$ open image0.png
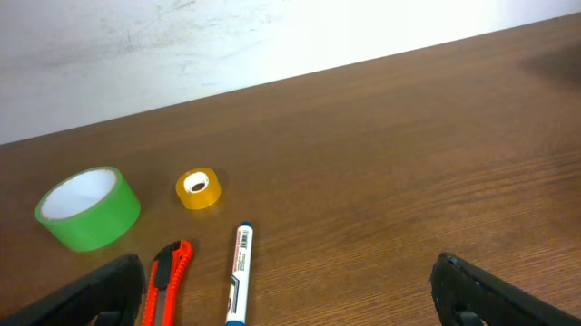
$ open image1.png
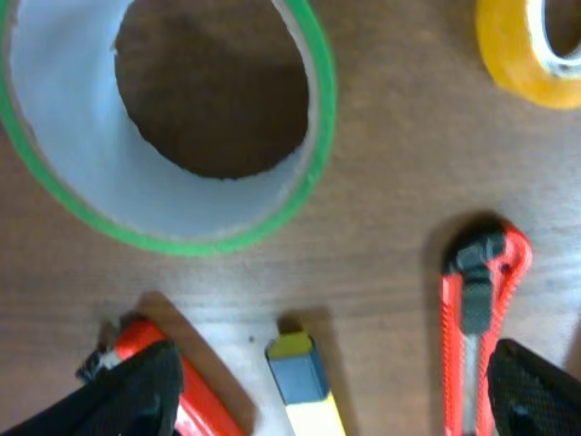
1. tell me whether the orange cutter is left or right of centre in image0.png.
Left
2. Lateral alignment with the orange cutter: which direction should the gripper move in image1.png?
Right
